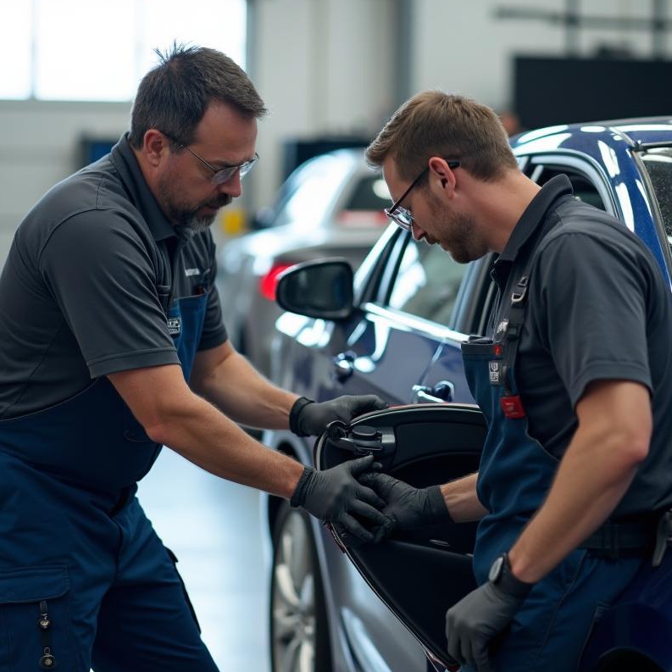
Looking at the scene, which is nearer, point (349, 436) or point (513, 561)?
point (513, 561)

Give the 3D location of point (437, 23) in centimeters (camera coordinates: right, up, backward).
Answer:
(108, 333, -1401)

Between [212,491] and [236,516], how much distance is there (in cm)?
61

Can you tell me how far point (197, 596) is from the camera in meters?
5.09

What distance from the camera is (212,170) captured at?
2547 mm

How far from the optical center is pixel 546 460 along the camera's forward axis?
193 centimetres

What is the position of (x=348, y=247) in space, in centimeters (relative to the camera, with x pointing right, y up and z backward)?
(7, 52, -763)

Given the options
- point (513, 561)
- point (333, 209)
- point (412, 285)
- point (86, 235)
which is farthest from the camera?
point (333, 209)

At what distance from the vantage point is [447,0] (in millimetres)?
14013

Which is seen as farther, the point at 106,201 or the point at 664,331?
the point at 106,201

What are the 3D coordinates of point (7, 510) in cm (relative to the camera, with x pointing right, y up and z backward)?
(-61, -32, -244)

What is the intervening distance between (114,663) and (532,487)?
3.81 ft

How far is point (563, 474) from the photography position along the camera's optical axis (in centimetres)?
172

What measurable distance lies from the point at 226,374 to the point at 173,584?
585mm

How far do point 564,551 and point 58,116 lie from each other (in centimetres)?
1326

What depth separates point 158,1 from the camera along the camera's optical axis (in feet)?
47.3

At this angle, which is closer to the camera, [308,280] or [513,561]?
[513,561]

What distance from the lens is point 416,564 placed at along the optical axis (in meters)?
2.43

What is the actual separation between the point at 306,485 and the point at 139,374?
14.7 inches

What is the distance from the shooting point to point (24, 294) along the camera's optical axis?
245 centimetres

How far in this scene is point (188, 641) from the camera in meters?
2.72

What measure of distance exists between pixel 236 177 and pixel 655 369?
3.48ft

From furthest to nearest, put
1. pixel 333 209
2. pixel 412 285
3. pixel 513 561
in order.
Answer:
1. pixel 333 209
2. pixel 412 285
3. pixel 513 561
